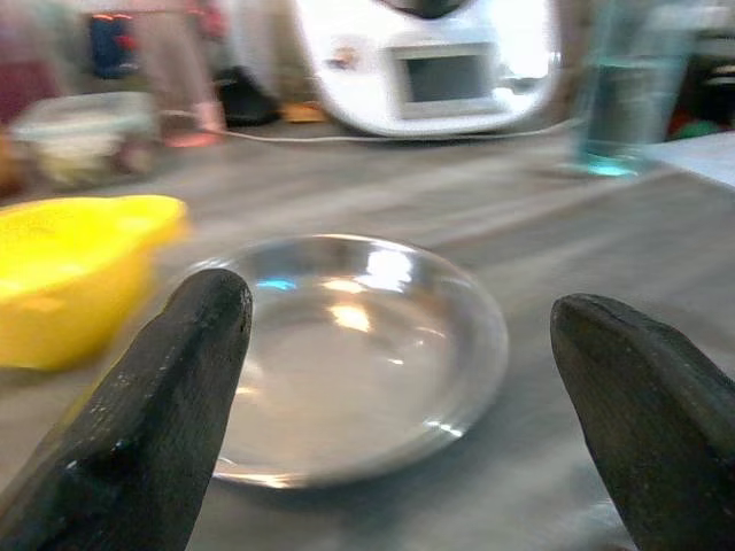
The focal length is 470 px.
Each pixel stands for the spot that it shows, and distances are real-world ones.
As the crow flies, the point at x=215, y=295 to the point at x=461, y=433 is 138 millimeters.
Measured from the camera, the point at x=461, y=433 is 191 millimeters away.
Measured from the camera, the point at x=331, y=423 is 200 millimeters away.
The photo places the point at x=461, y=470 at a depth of 180 millimeters.
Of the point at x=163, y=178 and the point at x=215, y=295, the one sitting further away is the point at x=163, y=178.
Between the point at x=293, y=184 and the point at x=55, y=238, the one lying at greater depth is the point at x=293, y=184.
